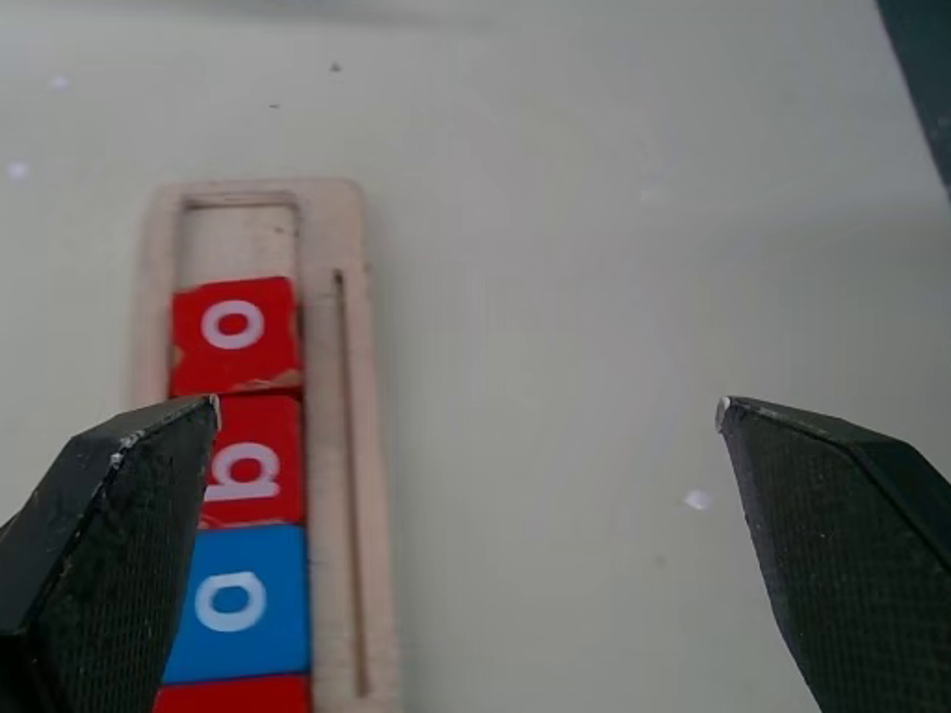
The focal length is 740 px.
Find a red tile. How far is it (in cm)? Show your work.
Location: (236, 346)
Edge pixels: (173, 342), (296, 331)
Size in pixels = √((296 - 173)² + (342 - 331)²) = 123 px
Physical size ≈ 3.0 cm
Depth = focal length × physical size / size in pixels = 740 × 3.0 / 123 = 18.0 cm
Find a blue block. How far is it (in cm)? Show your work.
Location: (244, 617)
Edge pixels: (230, 530), (238, 676)
Size in pixels = √((238 - 230)² + (676 - 530)²) = 146 px
Physical size ≈ 3.0 cm
Depth = focal length × physical size / size in pixels = 740 × 3.0 / 146 = 15.2 cm
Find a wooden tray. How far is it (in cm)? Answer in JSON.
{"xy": [247, 227], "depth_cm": 20.3}
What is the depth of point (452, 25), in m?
0.24
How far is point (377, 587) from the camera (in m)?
0.16
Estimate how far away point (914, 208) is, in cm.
21.4
